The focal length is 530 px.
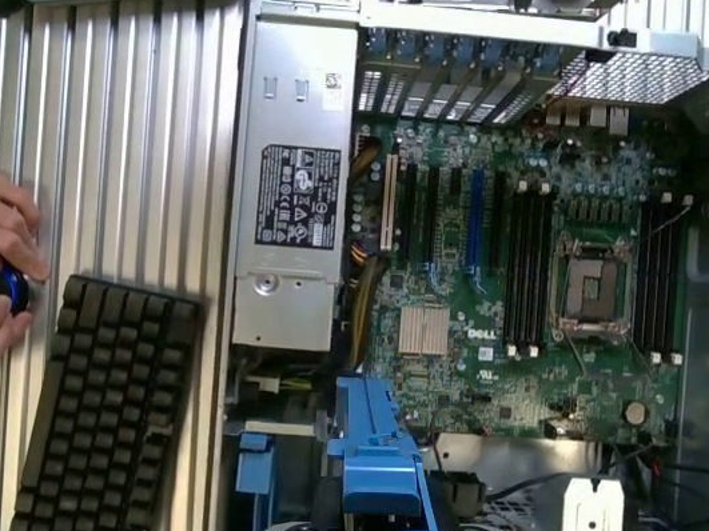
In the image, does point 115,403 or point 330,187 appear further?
point 115,403

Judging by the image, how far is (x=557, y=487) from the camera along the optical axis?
42.6 centimetres

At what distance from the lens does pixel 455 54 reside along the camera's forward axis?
37.4 cm

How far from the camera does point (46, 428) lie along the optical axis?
44.8 centimetres

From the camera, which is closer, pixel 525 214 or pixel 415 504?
pixel 415 504

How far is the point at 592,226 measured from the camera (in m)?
0.502

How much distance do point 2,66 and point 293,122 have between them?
353 mm

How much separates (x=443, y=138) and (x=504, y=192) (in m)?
0.076

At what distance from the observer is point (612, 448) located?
501 millimetres

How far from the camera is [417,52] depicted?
37.8 centimetres

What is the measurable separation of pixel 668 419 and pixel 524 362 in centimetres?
15.2

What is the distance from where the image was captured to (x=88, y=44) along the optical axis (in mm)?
503

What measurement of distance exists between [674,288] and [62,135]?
0.603m

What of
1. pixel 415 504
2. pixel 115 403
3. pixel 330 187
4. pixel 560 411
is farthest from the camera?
pixel 560 411

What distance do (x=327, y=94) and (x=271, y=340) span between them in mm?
163

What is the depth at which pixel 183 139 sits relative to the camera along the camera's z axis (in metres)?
0.502

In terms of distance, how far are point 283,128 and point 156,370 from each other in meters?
0.254

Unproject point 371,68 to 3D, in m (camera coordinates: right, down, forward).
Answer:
(0.013, -0.145, 0.393)

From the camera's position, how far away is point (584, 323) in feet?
1.623

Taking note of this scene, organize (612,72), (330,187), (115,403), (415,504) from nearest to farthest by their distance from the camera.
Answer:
1. (415,504)
2. (330,187)
3. (612,72)
4. (115,403)

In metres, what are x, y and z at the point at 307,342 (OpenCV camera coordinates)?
(-0.030, 0.049, 0.335)

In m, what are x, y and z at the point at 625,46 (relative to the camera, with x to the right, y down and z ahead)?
(0.178, -0.144, 0.355)
